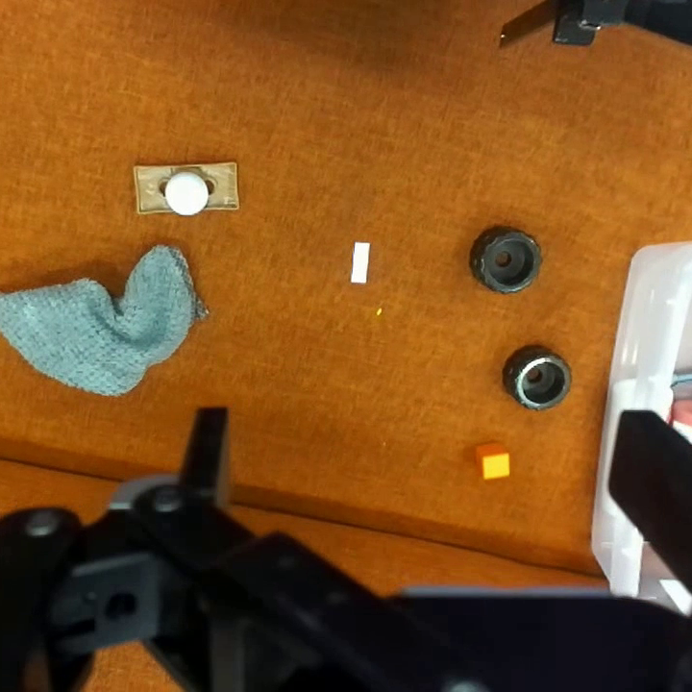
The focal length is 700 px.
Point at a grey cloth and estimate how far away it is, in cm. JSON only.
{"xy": [97, 328], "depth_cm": 60.2}
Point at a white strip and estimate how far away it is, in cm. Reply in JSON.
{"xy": [360, 261], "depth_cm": 66.7}
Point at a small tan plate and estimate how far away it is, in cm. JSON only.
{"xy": [152, 188], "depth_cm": 62.9}
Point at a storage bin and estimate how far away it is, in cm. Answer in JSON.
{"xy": [654, 317], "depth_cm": 62.6}
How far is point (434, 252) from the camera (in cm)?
67.0
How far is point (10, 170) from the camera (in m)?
0.622
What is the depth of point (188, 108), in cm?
61.5
